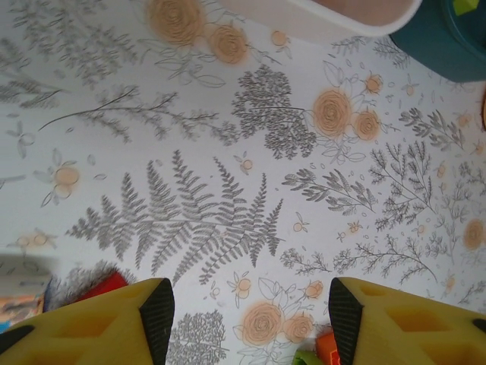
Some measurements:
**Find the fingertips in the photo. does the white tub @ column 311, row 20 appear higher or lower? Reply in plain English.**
In the photo, the white tub @ column 311, row 20 appears higher than the fingertips.

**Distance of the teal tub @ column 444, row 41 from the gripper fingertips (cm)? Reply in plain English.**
The teal tub @ column 444, row 41 is 25.7 cm away.

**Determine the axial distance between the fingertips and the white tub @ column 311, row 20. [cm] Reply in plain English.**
The white tub @ column 311, row 20 is 14.2 cm ahead.

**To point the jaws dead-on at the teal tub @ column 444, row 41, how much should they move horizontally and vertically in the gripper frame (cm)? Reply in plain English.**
The gripper should go 15.7 cm right and 7.1 cm up.

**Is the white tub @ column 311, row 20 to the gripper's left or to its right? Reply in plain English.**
Right, no doubt.

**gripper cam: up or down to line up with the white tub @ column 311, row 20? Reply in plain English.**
In the picture, up.

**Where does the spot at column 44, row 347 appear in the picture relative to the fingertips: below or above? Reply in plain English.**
The spot at column 44, row 347 appears below the fingertips in the picture.

